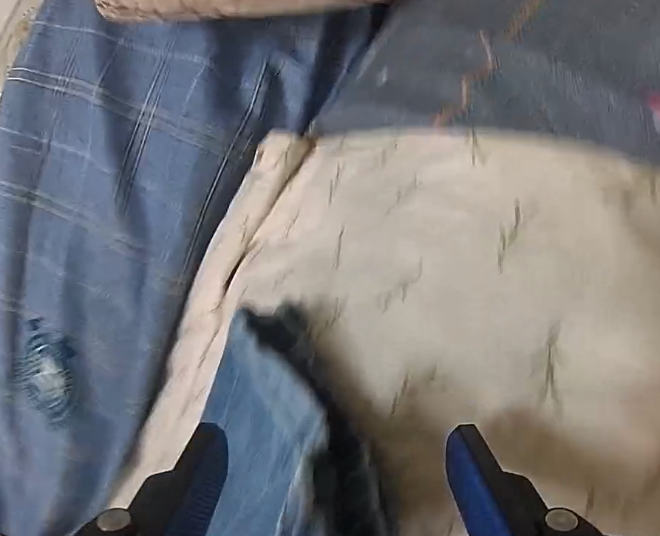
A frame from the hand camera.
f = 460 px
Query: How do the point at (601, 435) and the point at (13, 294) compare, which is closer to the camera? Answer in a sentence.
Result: The point at (601, 435) is closer to the camera.
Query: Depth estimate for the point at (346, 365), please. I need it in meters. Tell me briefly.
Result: Approximately 0.204 m.
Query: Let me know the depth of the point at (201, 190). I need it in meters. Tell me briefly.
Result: Maybe 0.461 m.
